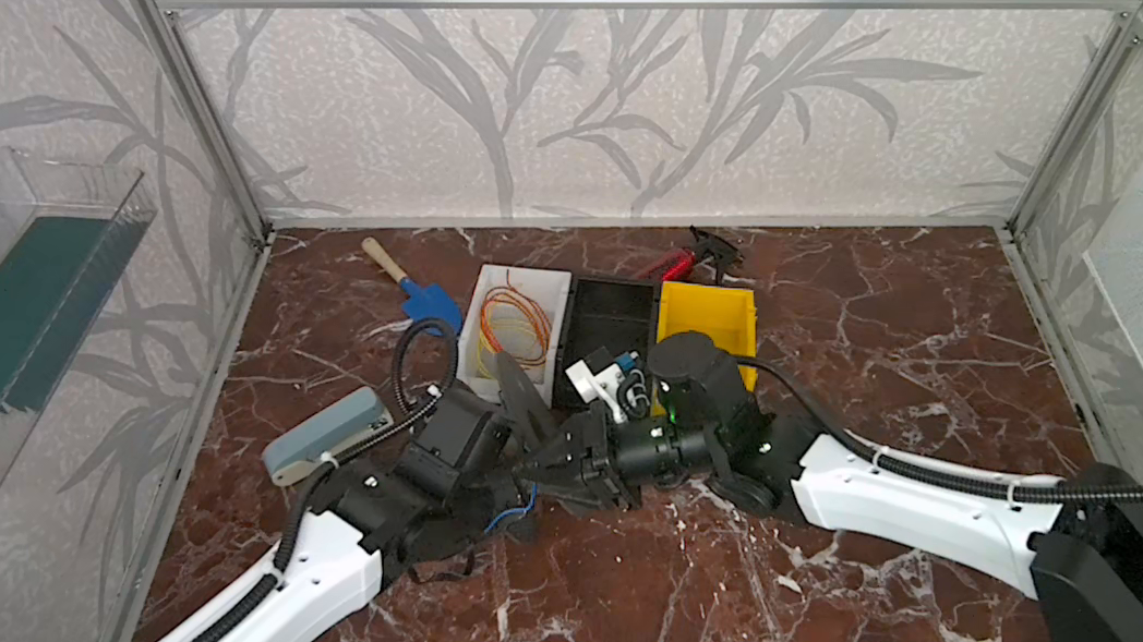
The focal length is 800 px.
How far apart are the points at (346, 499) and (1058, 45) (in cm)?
103.1
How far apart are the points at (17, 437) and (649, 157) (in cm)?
83.4
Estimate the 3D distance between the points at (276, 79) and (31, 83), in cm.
31.5
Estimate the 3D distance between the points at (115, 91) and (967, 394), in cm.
111.4
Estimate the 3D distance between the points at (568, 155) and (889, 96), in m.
0.461
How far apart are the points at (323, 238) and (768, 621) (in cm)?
82.9
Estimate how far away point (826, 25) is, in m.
1.034
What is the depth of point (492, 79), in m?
1.087
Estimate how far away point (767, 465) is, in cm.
61.9
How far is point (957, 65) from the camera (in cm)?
107.7
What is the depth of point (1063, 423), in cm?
102.4
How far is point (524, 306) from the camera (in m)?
1.091
